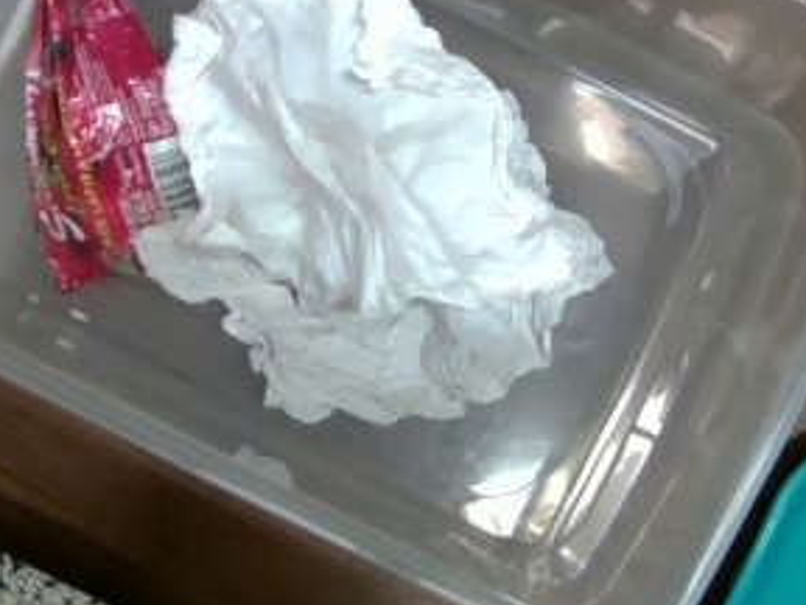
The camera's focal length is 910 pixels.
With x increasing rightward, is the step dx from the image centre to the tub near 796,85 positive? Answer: yes
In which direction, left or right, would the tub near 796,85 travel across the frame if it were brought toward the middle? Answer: left
